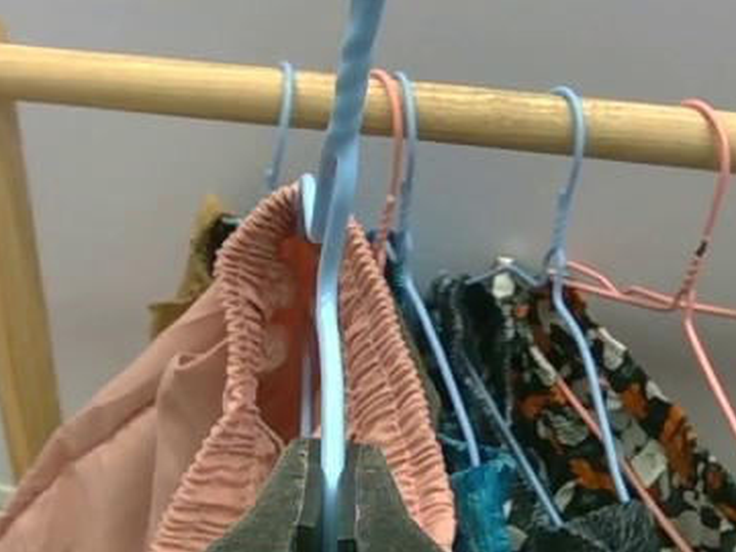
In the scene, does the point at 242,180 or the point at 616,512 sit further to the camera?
the point at 242,180

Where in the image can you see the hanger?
[342, 158]

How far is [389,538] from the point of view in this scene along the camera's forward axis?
3.81 inches

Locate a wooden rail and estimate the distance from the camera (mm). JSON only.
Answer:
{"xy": [528, 119], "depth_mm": 430}

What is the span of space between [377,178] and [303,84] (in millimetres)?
188

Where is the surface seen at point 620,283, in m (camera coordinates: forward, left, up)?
(0.613, -0.175, -0.006)

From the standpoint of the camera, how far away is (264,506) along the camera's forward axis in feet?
0.36

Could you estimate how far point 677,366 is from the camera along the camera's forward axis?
61.9 cm

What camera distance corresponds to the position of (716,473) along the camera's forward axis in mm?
448

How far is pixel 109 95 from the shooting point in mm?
464

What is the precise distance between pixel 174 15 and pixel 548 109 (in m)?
0.34

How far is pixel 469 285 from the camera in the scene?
1.893 feet

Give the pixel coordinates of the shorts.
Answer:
(221,383)

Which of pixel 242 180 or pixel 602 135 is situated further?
pixel 242 180

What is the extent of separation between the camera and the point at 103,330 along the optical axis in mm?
839

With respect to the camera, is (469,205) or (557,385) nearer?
(557,385)

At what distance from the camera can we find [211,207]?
2.058ft

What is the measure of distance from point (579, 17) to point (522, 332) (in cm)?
20.1

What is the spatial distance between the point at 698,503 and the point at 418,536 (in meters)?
0.43

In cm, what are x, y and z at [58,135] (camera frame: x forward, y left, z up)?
(74.8, 25.7, 11.5)
